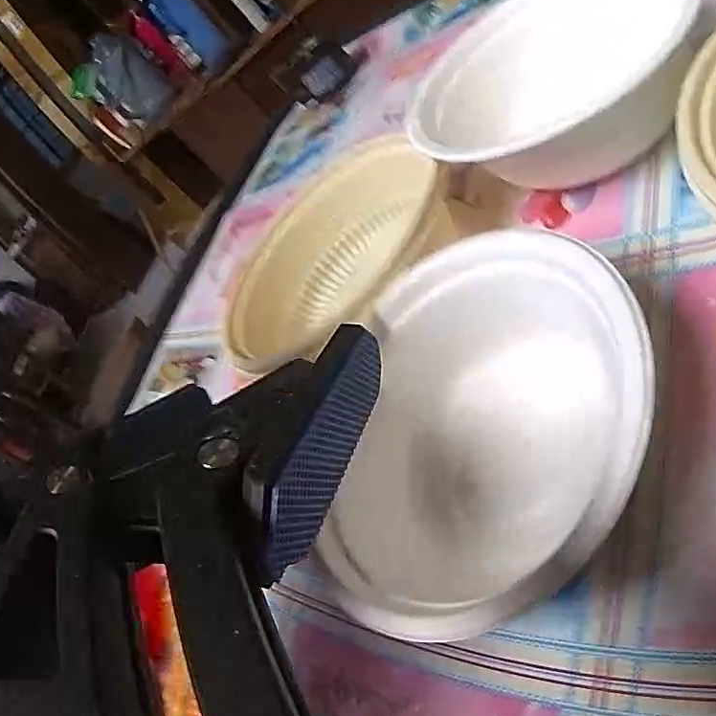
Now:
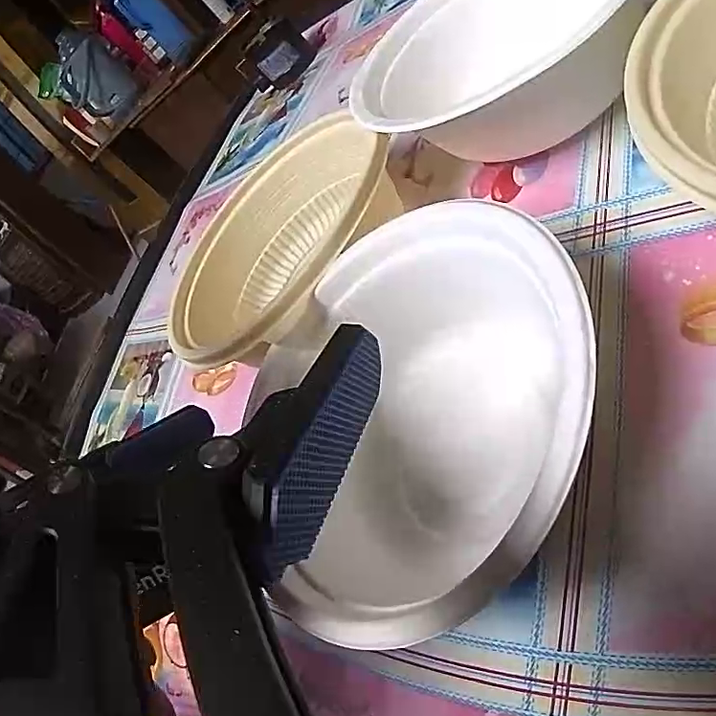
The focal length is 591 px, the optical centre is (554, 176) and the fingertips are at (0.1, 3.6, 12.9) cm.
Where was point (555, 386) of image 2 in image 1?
[611, 405]
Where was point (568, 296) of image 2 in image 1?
[624, 321]
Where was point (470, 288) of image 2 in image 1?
[524, 311]
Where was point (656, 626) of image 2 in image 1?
[693, 624]
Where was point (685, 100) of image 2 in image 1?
out of view
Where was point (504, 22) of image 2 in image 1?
[559, 56]
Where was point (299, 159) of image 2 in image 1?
[353, 180]
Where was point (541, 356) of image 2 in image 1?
[596, 377]
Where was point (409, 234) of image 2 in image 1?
[466, 258]
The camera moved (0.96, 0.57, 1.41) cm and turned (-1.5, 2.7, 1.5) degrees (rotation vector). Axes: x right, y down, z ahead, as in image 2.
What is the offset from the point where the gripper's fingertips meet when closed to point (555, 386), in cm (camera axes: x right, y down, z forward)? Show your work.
Match in image 1: (611, 405)
Lens distortion: too large to triangulate
Estimated depth ≈ 12.5 cm
Right of the camera ≈ 0.0 cm
Down from the camera ≈ 4.6 cm
Offset = (right, down, depth) - fingertips = (0.0, 4.6, 12.5) - (0.1, 3.6, 12.9) = (-0.1, 1.0, -0.4) cm
Would the fingertips close on that exact spot? yes
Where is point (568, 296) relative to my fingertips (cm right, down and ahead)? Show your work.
Match in image 1: (624, 321)
Lens distortion: too large to triangulate
Estimated depth ≈ 13.6 cm
Right of the camera = (x - centre x) · depth / focal length = (568 - 554) · 13.6 / 591 = 0.3 cm
Down from the camera = (y - centre y) · depth / focal length = (296 - 176) · 13.6 / 591 = 2.8 cm
Offset = (right, down, depth) - fingertips = (0.3, 2.8, 13.6) - (0.1, 3.6, 12.9) = (0.2, -0.8, 0.7) cm
Would the fingertips close on that exact spot? maybe
